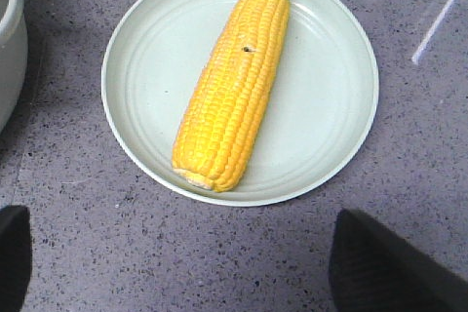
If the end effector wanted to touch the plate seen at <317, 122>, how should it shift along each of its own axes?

Right by 96 mm, then down by 55 mm, then forward by 225 mm

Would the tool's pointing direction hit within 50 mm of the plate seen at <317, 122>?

Nope

